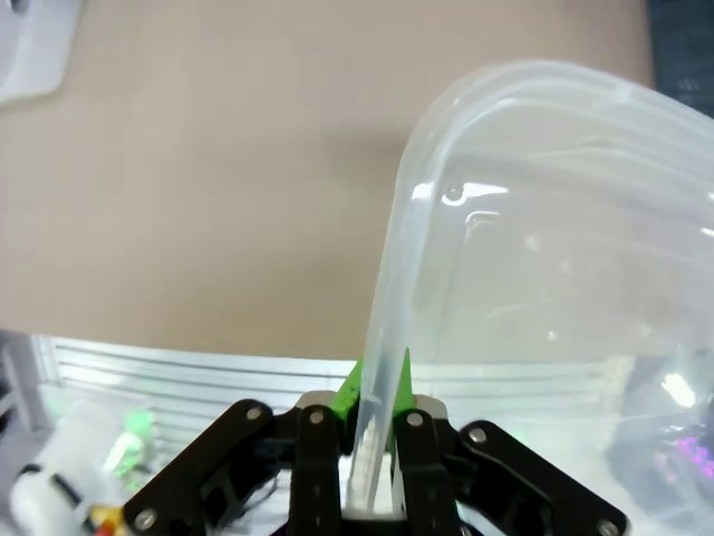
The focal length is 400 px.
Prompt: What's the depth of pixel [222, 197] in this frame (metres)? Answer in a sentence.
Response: The range from the camera to pixel [222, 197] is 0.360 m.

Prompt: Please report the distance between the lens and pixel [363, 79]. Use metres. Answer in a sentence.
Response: From where the picture was taken, pixel [363, 79] is about 0.360 m away.

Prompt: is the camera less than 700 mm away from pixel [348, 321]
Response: yes

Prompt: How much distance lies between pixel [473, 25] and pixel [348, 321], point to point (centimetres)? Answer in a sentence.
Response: The estimated distance from pixel [348, 321] to pixel [473, 25] is 34.6 cm.

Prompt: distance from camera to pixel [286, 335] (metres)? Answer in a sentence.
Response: The z-distance from the camera to pixel [286, 335] is 0.401 m.

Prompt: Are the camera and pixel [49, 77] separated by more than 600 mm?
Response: no

